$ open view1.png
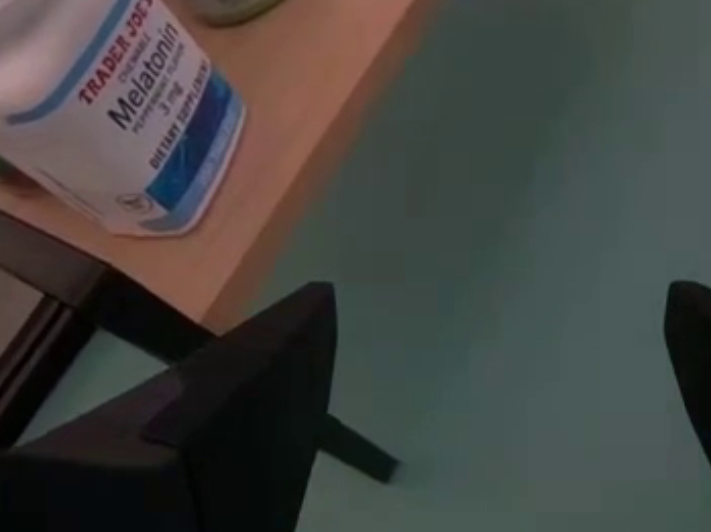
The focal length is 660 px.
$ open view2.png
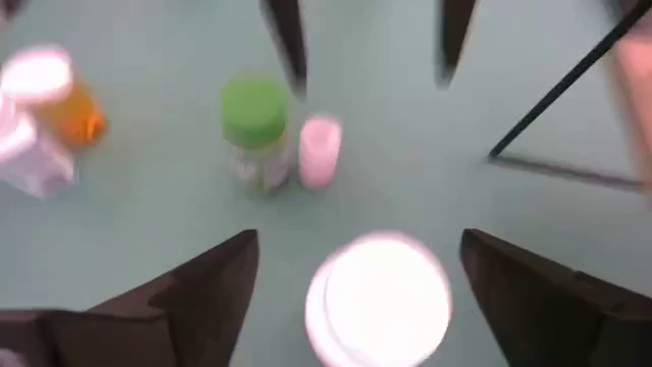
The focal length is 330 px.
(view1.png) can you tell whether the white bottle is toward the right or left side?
left
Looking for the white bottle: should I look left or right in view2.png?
left
